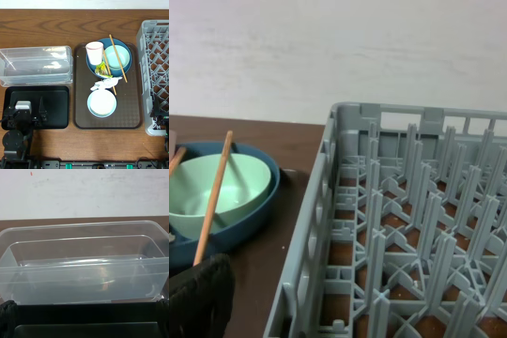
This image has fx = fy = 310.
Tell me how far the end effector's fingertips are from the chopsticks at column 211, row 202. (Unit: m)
0.247 m
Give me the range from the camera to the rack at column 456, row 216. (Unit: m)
0.360 m
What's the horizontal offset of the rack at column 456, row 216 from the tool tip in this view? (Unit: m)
0.092 m right
